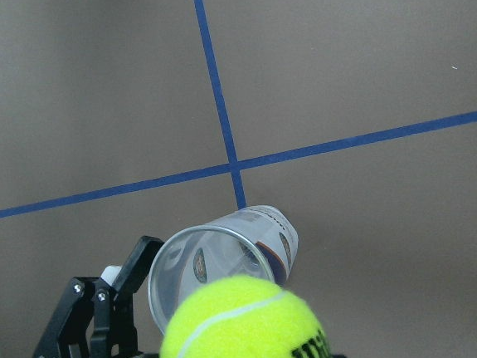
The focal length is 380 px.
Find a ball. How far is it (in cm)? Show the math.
Pixel: (245, 321)
Endpoints: (171, 318), (316, 318)
Size in the image = 316 - 171 = 145 px
True size: about 5.4 cm
Distance = focal length * true size / size in the image = 380 * 5.4 / 145 = 14.2 cm
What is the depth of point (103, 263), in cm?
46.5
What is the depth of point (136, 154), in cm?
45.6
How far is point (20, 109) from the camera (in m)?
0.50
